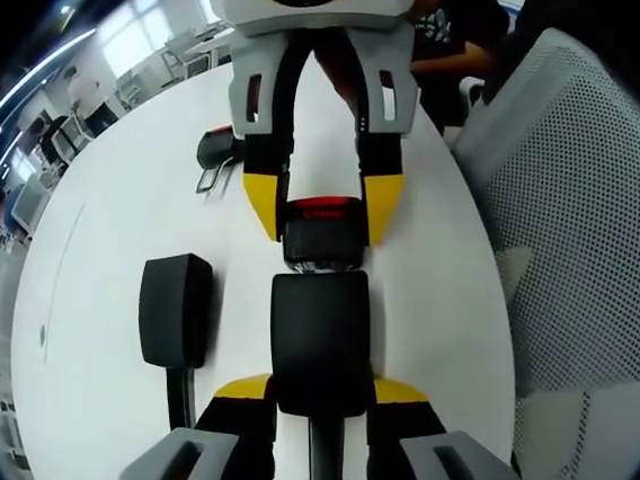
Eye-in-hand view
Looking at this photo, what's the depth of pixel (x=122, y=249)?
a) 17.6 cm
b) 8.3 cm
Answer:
a)
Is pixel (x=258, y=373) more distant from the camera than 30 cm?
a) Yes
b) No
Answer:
b)
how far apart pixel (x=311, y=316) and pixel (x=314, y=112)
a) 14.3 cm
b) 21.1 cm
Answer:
b)
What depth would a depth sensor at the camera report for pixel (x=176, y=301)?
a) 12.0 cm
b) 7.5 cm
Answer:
a)
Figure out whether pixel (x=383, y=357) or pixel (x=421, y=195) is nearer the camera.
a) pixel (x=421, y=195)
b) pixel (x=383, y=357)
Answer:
b)
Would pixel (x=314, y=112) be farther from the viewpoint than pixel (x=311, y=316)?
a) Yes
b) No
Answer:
a)
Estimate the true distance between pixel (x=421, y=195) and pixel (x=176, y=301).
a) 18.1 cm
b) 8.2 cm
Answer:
a)
